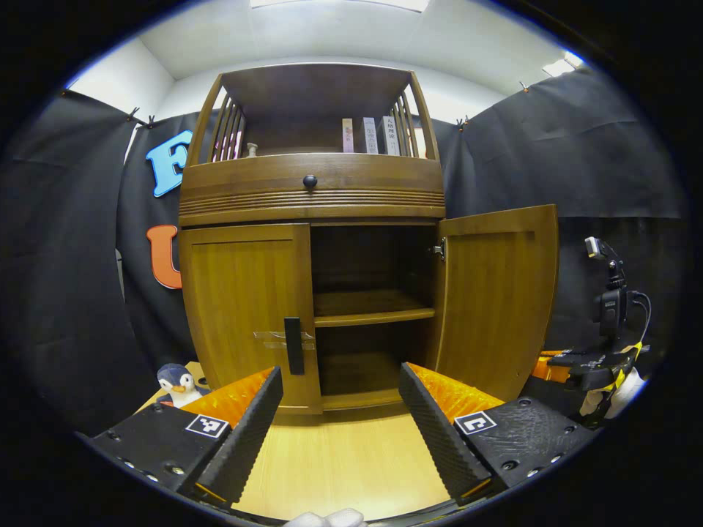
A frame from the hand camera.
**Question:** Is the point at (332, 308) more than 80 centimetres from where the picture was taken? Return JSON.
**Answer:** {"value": false}

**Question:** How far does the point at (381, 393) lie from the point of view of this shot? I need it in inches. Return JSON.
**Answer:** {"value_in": 21.2}

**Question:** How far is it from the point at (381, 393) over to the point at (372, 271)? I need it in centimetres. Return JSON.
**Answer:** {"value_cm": 44.6}

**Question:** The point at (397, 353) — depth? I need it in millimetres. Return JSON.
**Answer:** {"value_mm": 746}

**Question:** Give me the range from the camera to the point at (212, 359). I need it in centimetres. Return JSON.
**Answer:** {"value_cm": 39.9}

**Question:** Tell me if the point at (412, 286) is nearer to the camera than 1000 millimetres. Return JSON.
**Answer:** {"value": true}

